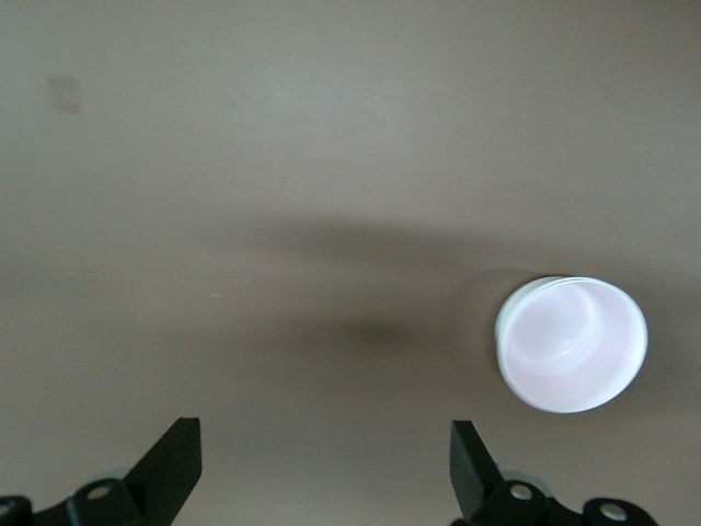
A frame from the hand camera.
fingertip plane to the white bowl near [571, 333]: 224 mm
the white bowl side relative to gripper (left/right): Right
